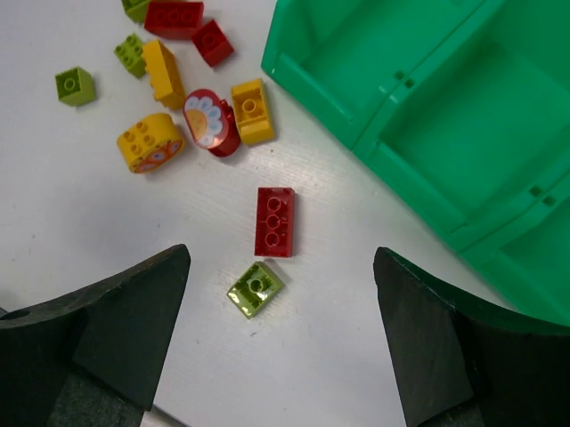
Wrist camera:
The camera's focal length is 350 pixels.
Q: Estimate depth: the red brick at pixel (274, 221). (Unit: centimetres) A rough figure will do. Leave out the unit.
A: 33
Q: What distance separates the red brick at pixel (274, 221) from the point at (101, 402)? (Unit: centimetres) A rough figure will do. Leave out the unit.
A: 25
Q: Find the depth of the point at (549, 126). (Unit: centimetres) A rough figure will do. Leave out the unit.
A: 30
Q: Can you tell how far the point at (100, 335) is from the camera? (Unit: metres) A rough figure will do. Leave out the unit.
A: 0.08
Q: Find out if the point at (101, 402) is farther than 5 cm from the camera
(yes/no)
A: yes
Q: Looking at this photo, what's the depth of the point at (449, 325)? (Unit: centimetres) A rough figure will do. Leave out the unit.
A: 8
